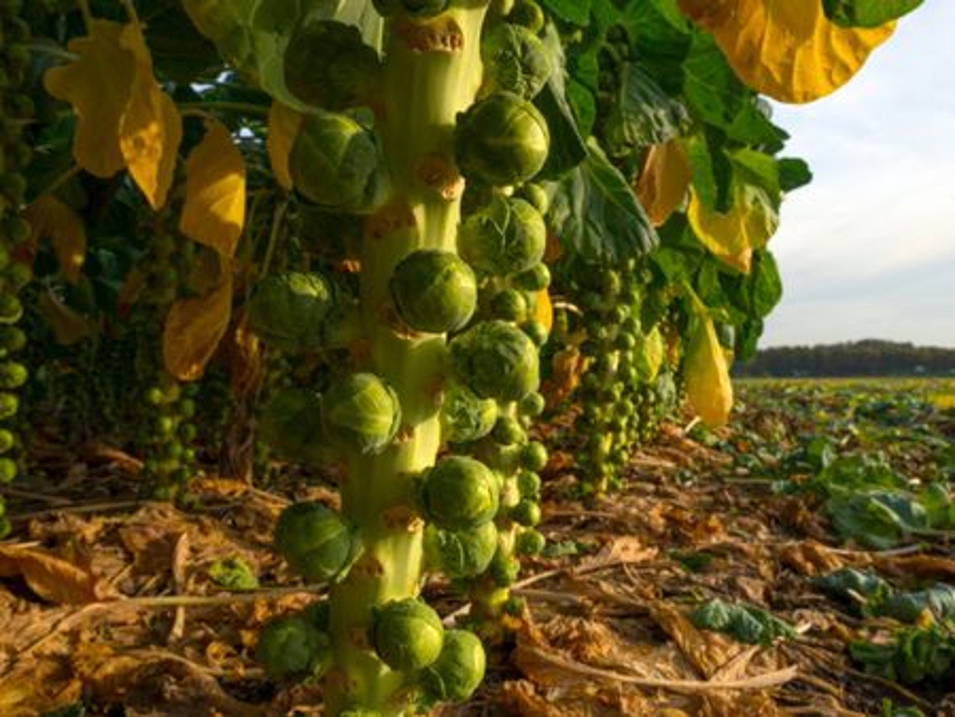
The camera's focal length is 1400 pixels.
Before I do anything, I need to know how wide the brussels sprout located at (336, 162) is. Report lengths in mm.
38 mm
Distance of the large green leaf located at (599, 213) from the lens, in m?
1.035 m
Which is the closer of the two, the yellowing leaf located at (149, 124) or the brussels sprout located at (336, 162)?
The brussels sprout
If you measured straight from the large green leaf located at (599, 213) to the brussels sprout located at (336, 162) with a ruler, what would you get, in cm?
49.5 cm
